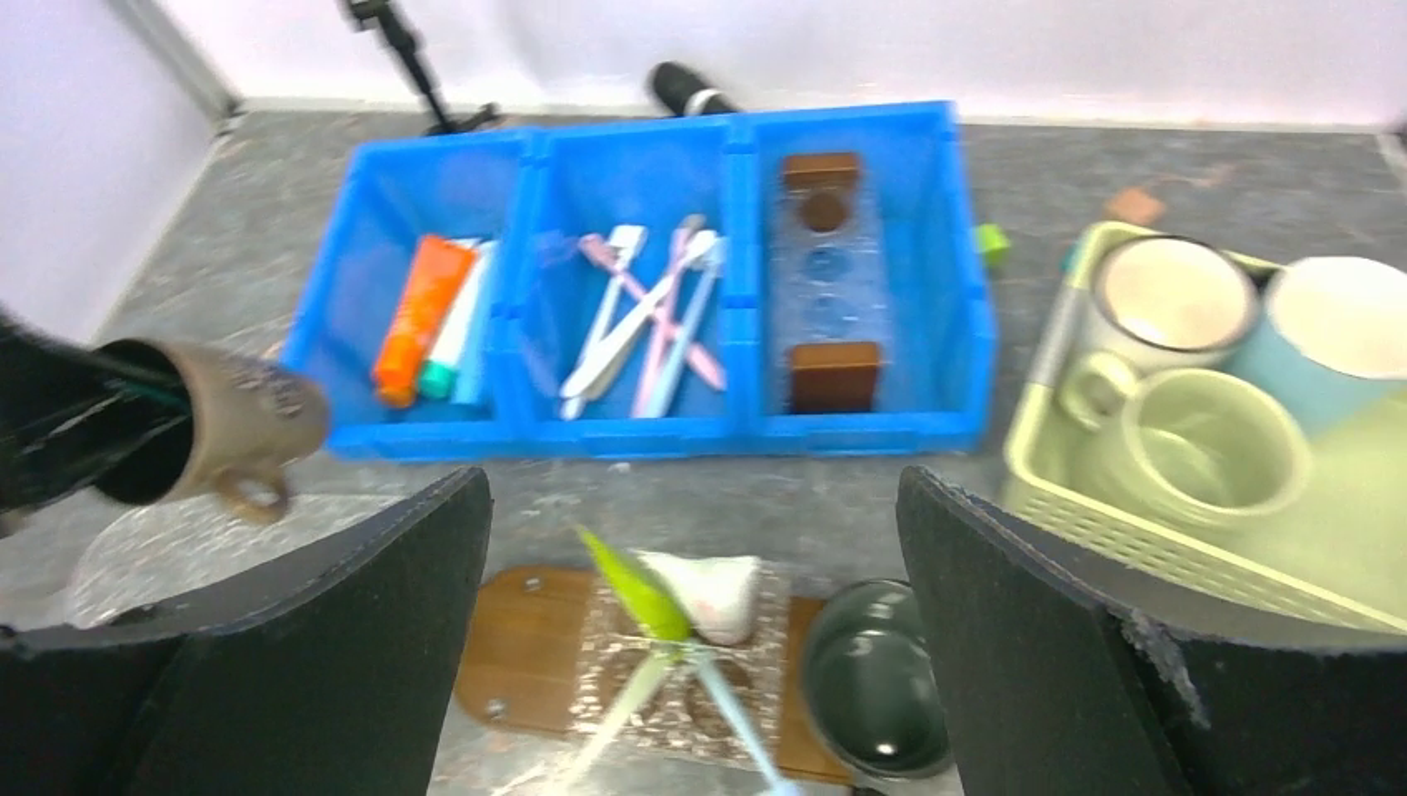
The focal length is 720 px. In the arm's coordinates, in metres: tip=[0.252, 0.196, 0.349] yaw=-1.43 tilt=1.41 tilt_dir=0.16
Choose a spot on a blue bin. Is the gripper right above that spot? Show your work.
Blue bin: pixel (664, 438)
Where the gripper would land: (757, 670)
Offset right in the picture ≈ -0.059 m
Offset up in the picture ≈ 0.158 m
Picture right, in the arm's axes = (cos(yaw), sin(yaw)) = (cos(-1.43), sin(-1.43)) = (0.140, -0.990)
Picture up, in the arm's axes = (-sin(yaw), cos(yaw)) = (0.990, 0.140)
Move = offset right × picture right + offset up × picture up = -0.059 × (0.140, -0.990) + 0.158 × (0.990, 0.140) = (0.148, 0.081) m
Target = tip + move = (0.252, 0.196) + (0.148, 0.081) = (0.400, 0.277) m
Length of the move = √(0.148² + 0.081²) = 0.169 m
Lined up (within 0.02 m)? 0.169 ≥ 0.02, so no
